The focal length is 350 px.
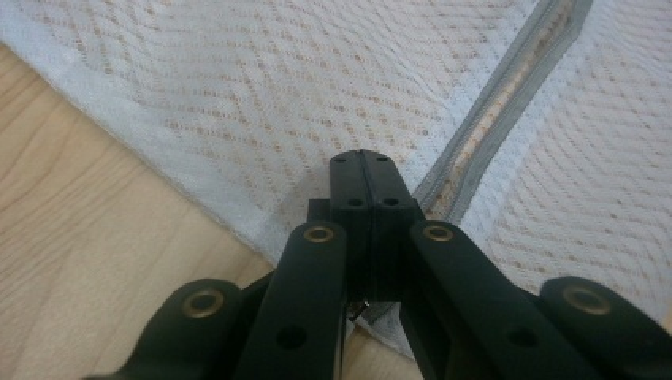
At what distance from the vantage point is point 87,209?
3.99 inches

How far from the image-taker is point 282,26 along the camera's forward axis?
0.13 meters

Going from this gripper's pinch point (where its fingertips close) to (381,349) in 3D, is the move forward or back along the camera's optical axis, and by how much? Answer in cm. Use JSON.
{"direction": "back", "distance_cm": 2.1}

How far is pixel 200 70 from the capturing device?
119mm

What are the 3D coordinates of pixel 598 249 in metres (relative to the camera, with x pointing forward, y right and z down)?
(0.121, 0.093, 0.021)

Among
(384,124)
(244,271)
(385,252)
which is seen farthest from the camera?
(384,124)

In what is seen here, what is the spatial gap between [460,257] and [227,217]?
70 mm

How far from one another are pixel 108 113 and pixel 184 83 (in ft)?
0.09

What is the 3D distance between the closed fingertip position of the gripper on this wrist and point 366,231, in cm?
3.1

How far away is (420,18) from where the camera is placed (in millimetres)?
141

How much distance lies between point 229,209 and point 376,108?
0.06 m

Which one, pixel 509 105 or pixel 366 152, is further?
pixel 509 105

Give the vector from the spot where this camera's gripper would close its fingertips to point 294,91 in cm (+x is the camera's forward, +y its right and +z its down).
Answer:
(0.9, -2.5, -3.7)

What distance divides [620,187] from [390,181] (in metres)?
0.10

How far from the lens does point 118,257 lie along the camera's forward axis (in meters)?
0.10

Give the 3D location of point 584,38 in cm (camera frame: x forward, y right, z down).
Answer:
(14.6, 10.6, -6.5)

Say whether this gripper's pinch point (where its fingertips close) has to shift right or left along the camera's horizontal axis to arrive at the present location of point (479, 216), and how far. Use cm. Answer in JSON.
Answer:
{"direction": "right", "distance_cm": 3.9}

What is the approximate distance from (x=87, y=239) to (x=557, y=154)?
0.16 m

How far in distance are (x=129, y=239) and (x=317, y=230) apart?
6.2 cm

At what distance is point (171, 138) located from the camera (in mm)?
111

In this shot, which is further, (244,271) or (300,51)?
(300,51)

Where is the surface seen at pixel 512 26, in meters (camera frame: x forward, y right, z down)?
(0.143, 0.074, -0.069)

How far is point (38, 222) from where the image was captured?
9.9cm

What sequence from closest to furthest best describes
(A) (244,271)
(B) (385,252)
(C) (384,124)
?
(B) (385,252) < (A) (244,271) < (C) (384,124)

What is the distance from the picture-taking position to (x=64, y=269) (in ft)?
0.31

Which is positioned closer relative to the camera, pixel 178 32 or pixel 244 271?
pixel 244 271

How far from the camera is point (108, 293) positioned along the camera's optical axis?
95 mm
